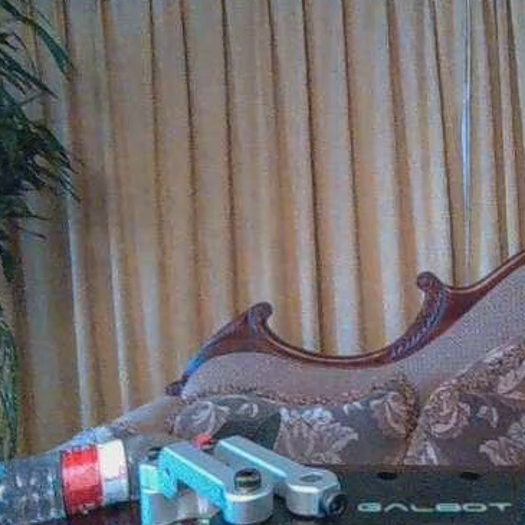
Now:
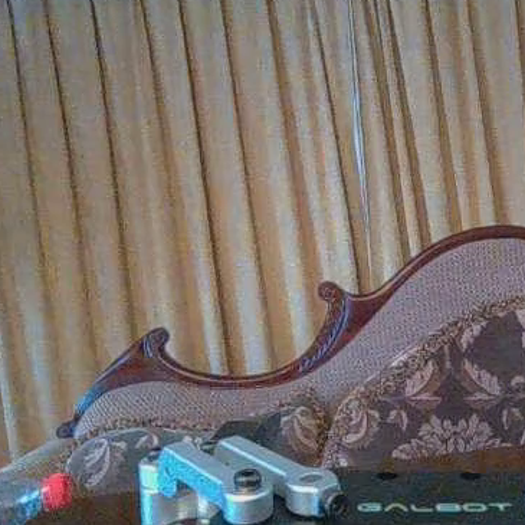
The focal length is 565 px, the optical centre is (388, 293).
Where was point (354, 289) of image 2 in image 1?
[450, 281]
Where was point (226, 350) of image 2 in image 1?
[323, 329]
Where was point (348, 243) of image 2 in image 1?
[447, 234]
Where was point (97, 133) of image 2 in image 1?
[217, 113]
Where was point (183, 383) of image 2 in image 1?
[281, 356]
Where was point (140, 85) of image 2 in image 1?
[259, 69]
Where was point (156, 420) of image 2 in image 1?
[256, 390]
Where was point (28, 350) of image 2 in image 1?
[142, 311]
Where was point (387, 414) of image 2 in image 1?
[478, 409]
